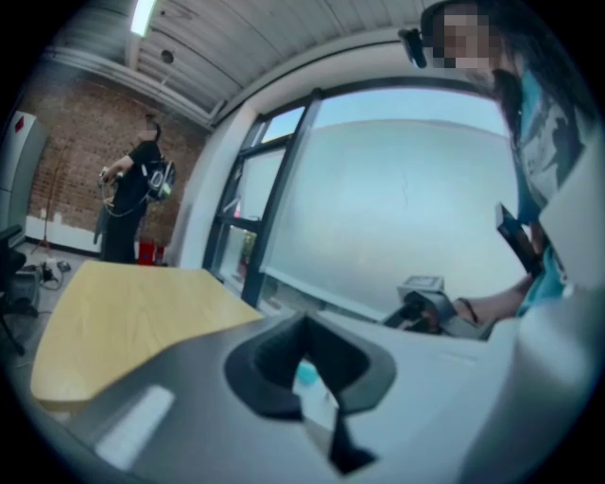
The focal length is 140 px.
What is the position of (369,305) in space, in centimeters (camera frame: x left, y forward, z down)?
(-33.6, 66.5, 33.1)

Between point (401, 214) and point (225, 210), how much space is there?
1721 millimetres

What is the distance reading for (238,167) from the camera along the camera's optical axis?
5.085 ft

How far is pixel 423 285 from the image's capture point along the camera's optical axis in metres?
0.16

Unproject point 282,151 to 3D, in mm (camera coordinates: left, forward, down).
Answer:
(214, 1253, -885)

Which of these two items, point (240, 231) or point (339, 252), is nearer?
point (339, 252)

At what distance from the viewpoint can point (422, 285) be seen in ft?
0.54

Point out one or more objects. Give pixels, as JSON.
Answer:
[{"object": "person", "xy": [133, 203]}, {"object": "brick wall", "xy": [66, 162]}]

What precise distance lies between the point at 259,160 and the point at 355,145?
3.711 ft

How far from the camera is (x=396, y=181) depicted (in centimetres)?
67.3

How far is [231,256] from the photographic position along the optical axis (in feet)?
5.37

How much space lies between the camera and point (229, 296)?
0.53 meters

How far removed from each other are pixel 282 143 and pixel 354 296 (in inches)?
53.58

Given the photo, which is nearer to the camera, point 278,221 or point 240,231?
point 278,221

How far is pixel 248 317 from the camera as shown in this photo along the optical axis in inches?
17.02

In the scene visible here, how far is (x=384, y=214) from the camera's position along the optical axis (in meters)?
0.69

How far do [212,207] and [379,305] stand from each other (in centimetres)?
182.9

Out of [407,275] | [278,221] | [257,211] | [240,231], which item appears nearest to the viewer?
[407,275]
